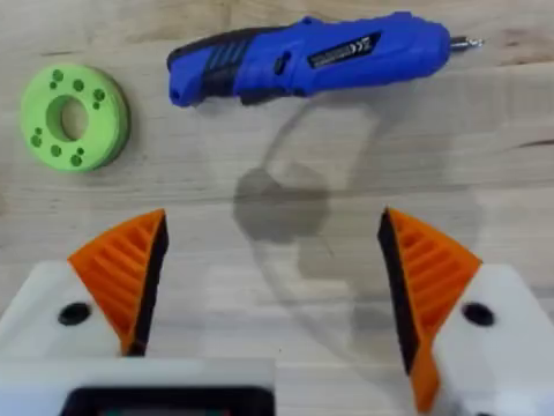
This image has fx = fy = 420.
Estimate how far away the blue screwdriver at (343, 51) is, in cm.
29.2
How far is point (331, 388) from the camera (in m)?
0.37
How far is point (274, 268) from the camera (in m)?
0.36
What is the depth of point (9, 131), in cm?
37.7
